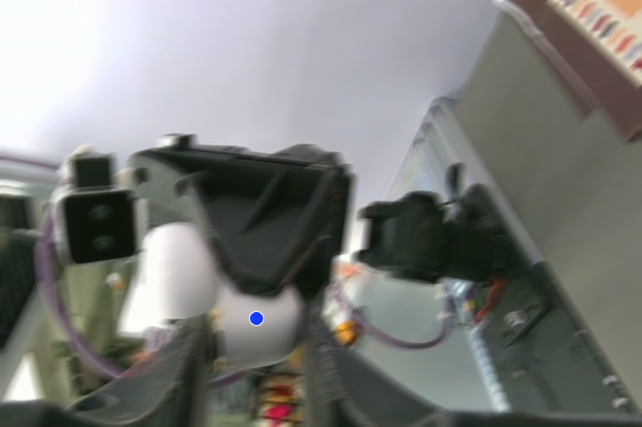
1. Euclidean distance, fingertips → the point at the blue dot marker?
1.9 cm
